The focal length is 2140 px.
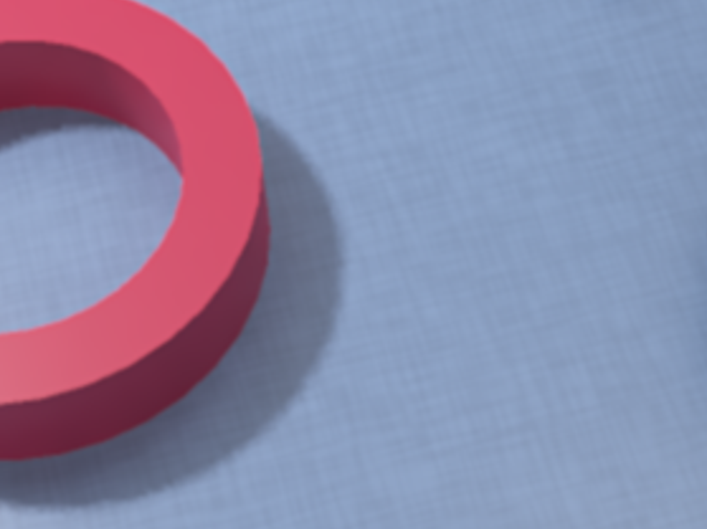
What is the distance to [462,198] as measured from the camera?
1.561ft

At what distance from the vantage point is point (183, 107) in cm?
46.3

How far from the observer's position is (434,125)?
0.487 meters

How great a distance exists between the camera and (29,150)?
489mm

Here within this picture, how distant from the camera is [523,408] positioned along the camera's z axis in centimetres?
44.6

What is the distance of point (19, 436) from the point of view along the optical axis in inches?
17.19

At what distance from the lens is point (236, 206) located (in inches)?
17.65
